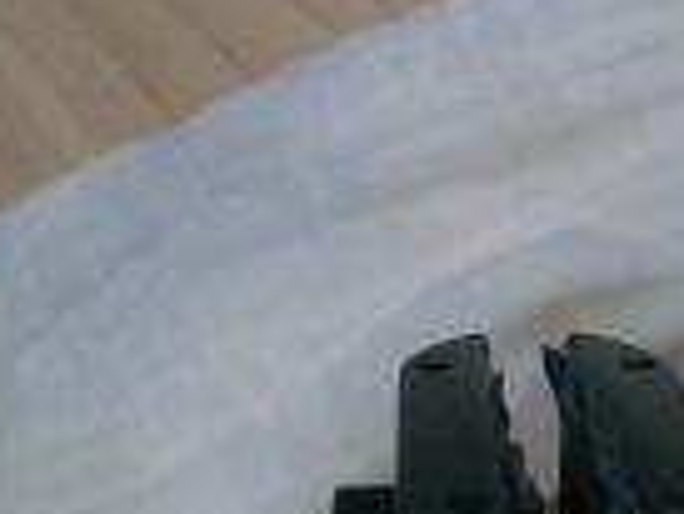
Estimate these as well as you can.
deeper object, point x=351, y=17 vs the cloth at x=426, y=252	point x=351, y=17
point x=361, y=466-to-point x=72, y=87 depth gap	3 inches
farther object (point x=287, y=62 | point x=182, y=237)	point x=287, y=62
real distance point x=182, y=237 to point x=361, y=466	2 inches
